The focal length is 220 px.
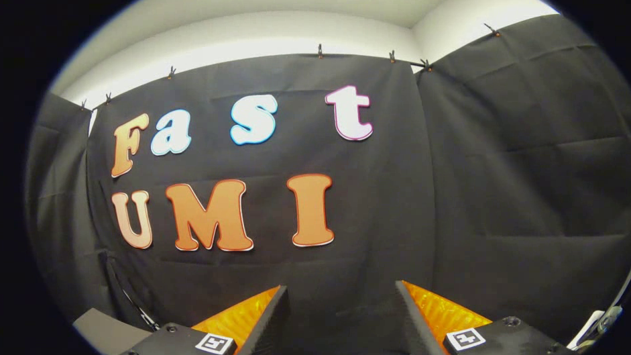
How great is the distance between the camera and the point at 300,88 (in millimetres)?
936

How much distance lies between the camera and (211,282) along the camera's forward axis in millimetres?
787

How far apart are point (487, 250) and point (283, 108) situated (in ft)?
3.780

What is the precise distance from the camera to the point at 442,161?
919 millimetres

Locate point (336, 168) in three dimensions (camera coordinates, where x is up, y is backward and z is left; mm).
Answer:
(46, -909, -87)

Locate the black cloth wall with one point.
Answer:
(510, 185)

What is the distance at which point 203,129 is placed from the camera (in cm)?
85.1

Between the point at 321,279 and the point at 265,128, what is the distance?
0.782 m

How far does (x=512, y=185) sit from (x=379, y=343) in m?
1.185

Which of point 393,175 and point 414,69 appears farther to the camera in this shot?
point 414,69

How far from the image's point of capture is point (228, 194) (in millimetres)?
837

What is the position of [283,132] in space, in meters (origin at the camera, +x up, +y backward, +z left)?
(0.219, -0.894, 0.136)

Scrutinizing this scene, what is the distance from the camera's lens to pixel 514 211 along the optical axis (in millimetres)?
579

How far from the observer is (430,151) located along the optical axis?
98.8 cm

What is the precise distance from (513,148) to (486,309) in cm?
86.1

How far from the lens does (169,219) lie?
0.788m

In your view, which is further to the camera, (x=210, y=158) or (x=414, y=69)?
(x=414, y=69)

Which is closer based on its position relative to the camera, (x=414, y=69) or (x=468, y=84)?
(x=468, y=84)
